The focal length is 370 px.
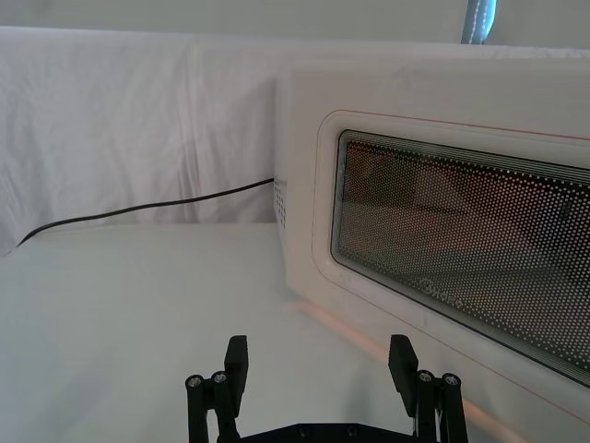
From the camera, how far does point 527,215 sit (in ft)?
0.763

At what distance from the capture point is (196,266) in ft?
1.640

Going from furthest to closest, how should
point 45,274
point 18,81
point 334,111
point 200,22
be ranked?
point 200,22, point 18,81, point 45,274, point 334,111

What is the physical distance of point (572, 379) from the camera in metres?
0.230

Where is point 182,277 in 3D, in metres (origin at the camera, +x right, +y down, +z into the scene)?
(-0.149, 0.072, 0.474)

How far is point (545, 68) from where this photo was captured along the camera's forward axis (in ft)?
0.676

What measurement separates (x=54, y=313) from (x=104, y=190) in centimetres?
29.4

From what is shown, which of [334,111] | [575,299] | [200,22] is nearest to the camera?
[575,299]

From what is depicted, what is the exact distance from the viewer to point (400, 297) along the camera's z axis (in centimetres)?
31.3

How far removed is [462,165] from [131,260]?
43.9 centimetres

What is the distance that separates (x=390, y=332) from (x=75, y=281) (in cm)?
38.5

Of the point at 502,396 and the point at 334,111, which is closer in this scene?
the point at 502,396

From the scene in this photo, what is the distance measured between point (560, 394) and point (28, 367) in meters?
0.425

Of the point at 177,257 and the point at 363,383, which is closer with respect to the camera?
the point at 363,383

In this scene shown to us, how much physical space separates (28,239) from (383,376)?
54.8 centimetres

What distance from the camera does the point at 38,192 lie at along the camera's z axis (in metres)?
0.626

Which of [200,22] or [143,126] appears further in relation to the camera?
[200,22]

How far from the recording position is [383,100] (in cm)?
27.9

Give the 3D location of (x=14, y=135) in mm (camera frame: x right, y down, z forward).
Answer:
(-462, -142, 591)

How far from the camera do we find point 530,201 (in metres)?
0.229

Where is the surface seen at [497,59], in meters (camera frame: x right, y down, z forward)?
(0.128, -0.104, 0.231)

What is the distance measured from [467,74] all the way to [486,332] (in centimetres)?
18.2

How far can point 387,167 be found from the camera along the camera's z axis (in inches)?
11.72
